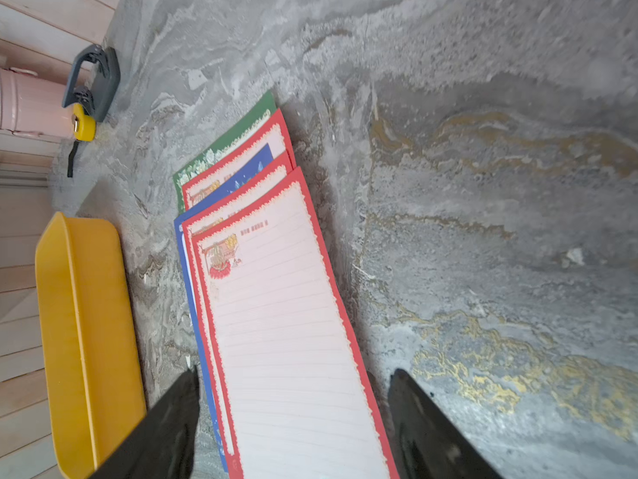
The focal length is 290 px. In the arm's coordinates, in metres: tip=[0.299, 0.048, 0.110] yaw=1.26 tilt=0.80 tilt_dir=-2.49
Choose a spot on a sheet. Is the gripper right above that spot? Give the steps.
Sheet: at (304, 417)
Spot straight below the gripper: (408, 308)
Offset right in the picture ≈ -0.077 m
Offset up in the picture ≈ -0.095 m
Picture right, in the arm's axes = (cos(yaw), sin(yaw)) = (cos(1.26), sin(1.26)) = (0.306, 0.952)
Picture up, in the arm's axes = (-sin(yaw), cos(yaw)) = (-0.952, 0.306)
Move = offset right · picture right + offset up · picture up = -0.077 · (0.306, 0.952) + (-0.095) · (-0.952, 0.306) = (0.067, -0.102) m
Goal = tip + move = (0.299, 0.048) + (0.067, -0.102) = (0.366, -0.054) m
Length of the move = √(0.067² + (-0.102)²) = 0.122 m
Lined up (within 0.02 m)? 0.122 ≥ 0.02, so no
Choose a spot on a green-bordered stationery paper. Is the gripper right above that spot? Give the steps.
Green-bordered stationery paper: at (264, 108)
Spot straight below the gripper: (408, 308)
Offset right in the picture ≈ -0.117 m
Offset up in the picture ≈ 0.132 m
Picture right, in the arm's axes = (cos(yaw), sin(yaw)) = (cos(1.26), sin(1.26)) = (0.306, 0.952)
Picture up, in the arm's axes = (-sin(yaw), cos(yaw)) = (-0.952, 0.306)
Move = offset right · picture right + offset up · picture up = -0.117 · (0.306, 0.952) + 0.132 · (-0.952, 0.306) = (-0.161, -0.071) m
Goal = tip + move = (0.299, 0.048) + (-0.161, -0.071) = (0.138, -0.023) m
Length of the move = √((-0.161)² + (-0.071)²) = 0.176 m
Lined up (within 0.02 m)? 0.176 ≥ 0.02, so no
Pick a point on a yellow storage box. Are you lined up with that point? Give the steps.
Yellow storage box: at (89, 340)
Spot straight below the gripper: (408, 308)
Offset right in the picture ≈ -0.367 m
Offset up in the picture ≈ -0.099 m
Picture right, in the arm's axes = (cos(yaw), sin(yaw)) = (cos(1.26), sin(1.26)) = (0.306, 0.952)
Picture up, in the arm's axes = (-sin(yaw), cos(yaw)) = (-0.952, 0.306)
Move = offset right · picture right + offset up · picture up = -0.367 · (0.306, 0.952) + (-0.099) · (-0.952, 0.306) = (-0.018, -0.380) m
Goal = tip + move = (0.299, 0.048) + (-0.018, -0.380) = (0.281, -0.332) m
Length of the move = √((-0.018)² + (-0.380)²) = 0.380 m
Lined up (within 0.02 m)? 0.380 ≥ 0.02, so no
